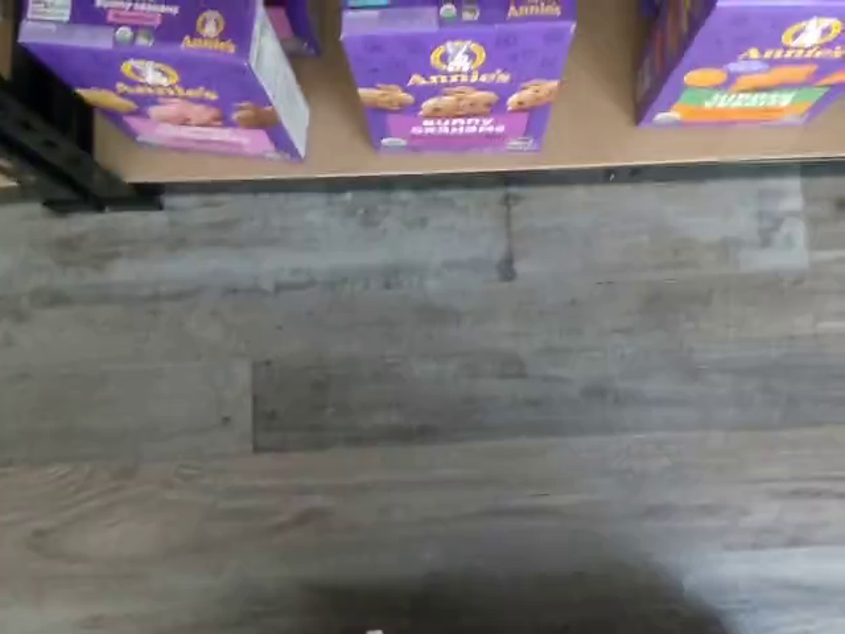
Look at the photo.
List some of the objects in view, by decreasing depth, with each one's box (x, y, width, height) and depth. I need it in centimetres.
- purple snack box: [636, 0, 209, 125], 53.9 cm
- purple snack box: [342, 0, 234, 152], 52.2 cm
- purple snack box: [18, 0, 291, 160], 49.7 cm

